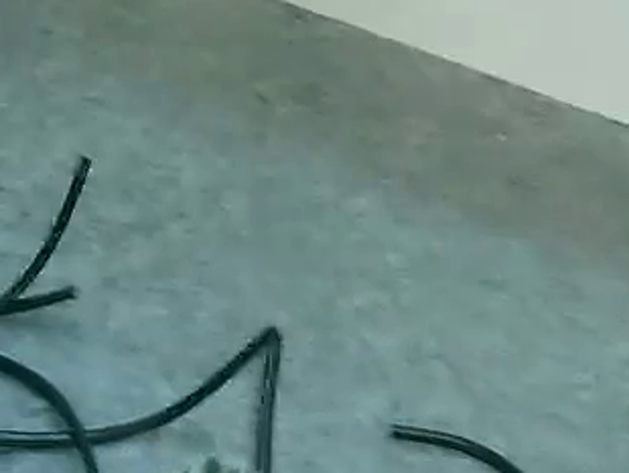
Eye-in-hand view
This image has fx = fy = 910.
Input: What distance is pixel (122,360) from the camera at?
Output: Approximately 323 mm.
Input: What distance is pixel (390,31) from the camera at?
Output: Approximately 478 mm.
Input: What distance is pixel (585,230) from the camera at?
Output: Approximately 397 mm.
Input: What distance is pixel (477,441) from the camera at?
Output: Approximately 320 mm.
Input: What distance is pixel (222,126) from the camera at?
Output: Approximately 412 mm.
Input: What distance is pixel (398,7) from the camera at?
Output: Approximately 467 mm.
